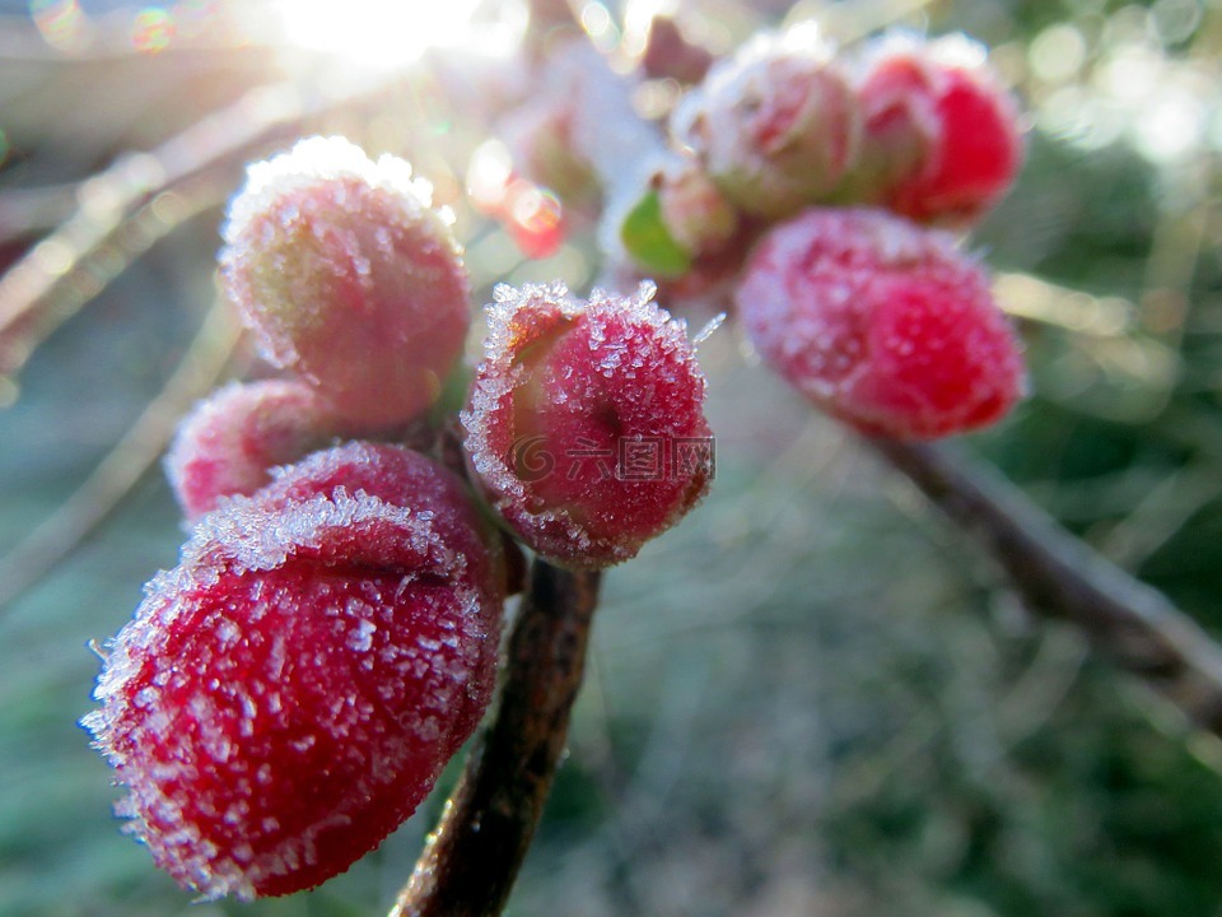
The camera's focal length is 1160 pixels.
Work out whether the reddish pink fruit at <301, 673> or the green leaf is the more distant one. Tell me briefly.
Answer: the green leaf
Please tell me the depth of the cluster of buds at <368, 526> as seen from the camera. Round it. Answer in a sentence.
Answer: The depth is 4 cm.
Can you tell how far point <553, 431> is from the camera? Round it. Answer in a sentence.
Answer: Its depth is about 4 cm.
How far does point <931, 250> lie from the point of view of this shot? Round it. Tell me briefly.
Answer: Somewhere near 5 cm.
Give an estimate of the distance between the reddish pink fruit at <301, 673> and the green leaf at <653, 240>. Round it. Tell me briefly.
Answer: Close to 3 cm.
